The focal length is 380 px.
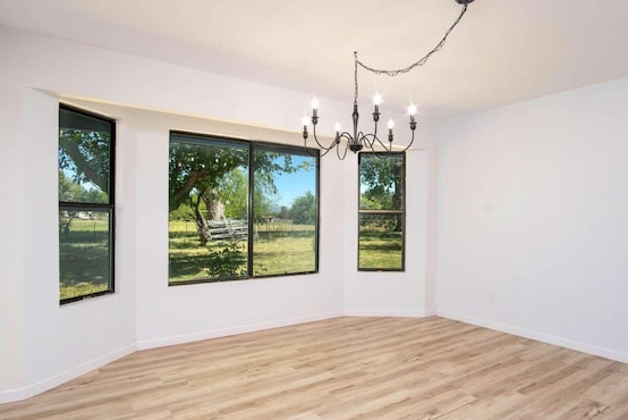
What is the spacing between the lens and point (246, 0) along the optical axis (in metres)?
2.52

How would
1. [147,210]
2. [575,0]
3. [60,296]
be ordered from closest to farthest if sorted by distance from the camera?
[575,0] → [60,296] → [147,210]

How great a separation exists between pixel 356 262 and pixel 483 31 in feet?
10.6

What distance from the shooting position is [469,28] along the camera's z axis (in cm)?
286

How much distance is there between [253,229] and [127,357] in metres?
1.89

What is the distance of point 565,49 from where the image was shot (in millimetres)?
3202

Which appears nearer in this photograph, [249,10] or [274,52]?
[249,10]

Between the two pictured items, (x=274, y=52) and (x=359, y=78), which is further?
(x=359, y=78)

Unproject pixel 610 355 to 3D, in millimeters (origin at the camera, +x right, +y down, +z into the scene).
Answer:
(2901, 1430, 3803)

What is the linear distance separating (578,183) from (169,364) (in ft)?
14.6

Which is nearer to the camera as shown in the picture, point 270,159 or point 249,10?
point 249,10

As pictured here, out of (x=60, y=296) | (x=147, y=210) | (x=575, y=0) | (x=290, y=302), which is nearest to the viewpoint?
(x=575, y=0)

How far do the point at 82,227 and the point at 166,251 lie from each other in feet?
2.77

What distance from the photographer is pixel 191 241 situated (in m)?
4.21

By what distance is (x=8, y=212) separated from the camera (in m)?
2.71

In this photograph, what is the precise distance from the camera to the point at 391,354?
3.80 meters

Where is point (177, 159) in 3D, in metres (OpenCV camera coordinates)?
(-1.47, -0.54, 4.12)

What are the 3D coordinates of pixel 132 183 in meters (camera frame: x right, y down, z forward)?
(-1.79, -0.26, 3.75)

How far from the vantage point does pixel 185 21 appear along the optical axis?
9.04 feet

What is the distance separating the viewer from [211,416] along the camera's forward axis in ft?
8.37

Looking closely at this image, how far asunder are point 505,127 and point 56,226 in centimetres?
484

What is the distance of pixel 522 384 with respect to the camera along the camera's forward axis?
3.18 metres

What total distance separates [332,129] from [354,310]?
2.46 m
